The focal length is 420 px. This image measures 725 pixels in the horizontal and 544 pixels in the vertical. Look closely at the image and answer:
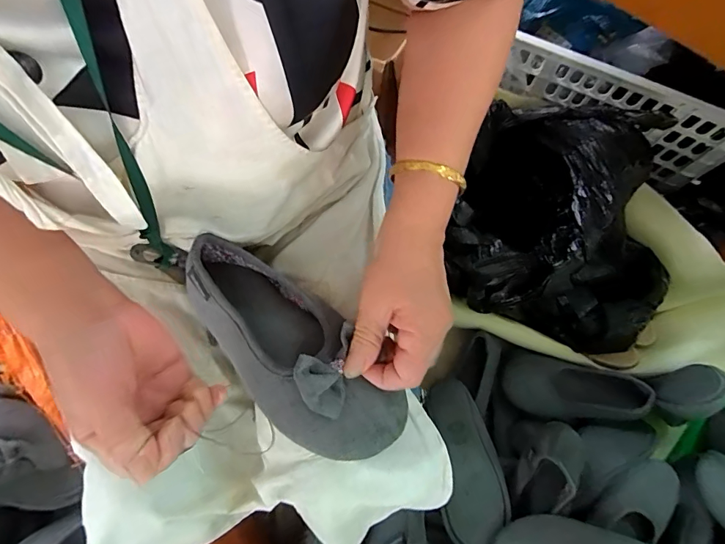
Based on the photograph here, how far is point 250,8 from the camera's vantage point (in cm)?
18.5

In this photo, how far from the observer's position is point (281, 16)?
19.0cm

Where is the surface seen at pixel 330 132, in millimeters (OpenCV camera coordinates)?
(-25, -108, 325)

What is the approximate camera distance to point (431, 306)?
0.294 m

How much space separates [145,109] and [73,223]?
9.0 cm

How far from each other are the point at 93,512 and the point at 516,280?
0.545m

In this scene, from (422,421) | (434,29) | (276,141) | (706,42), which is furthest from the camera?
(706,42)

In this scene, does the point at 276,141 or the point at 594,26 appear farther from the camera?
the point at 594,26

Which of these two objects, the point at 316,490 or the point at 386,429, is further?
the point at 316,490

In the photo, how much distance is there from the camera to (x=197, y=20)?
0.176 m

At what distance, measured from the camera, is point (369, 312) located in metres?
0.308

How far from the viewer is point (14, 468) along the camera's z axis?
519 millimetres

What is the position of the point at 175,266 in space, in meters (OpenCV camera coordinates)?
(-0.183, -0.005, 0.410)

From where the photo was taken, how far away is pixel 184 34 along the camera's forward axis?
180 mm

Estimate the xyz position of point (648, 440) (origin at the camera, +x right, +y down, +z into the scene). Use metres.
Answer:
(0.452, 0.266, 0.662)

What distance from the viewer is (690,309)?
0.686 m

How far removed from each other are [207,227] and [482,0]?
0.883ft

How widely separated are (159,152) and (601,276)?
65.2 cm

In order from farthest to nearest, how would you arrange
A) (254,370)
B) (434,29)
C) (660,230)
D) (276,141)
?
1. (660,230)
2. (254,370)
3. (434,29)
4. (276,141)

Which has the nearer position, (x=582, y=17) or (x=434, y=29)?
(x=434, y=29)

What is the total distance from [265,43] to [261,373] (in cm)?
23.5

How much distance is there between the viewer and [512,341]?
2.364ft

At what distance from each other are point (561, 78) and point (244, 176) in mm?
689
